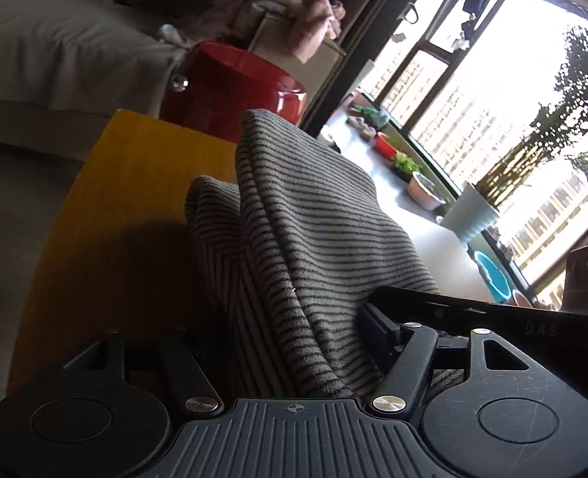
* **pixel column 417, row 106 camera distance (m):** 2.829
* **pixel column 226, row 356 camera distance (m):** 0.113
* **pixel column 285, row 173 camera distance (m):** 0.139
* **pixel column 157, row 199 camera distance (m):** 0.208
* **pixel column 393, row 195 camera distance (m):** 2.083
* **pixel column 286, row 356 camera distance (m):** 0.100
